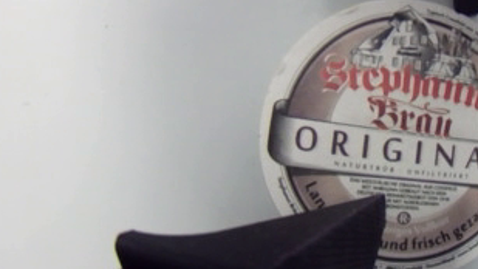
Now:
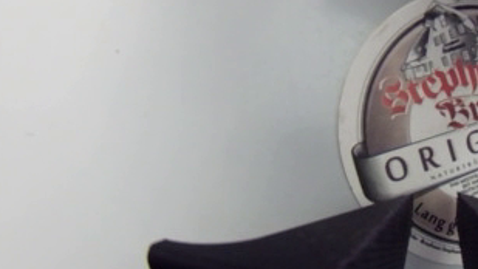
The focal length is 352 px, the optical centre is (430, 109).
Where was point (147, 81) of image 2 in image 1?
[134, 53]
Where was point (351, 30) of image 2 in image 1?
[321, 6]
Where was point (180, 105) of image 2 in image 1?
[160, 76]
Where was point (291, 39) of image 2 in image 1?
[264, 15]
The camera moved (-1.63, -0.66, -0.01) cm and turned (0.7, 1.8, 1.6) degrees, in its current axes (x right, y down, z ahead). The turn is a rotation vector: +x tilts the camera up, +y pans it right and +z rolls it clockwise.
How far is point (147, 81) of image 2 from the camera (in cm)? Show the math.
In image 1: (134, 53)
Lens distortion: too large to triangulate
Estimated depth ≈ 9.2 cm
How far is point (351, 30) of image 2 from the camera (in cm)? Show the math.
In image 1: (321, 6)
Lens distortion: too large to triangulate
Estimated depth ≈ 11.6 cm
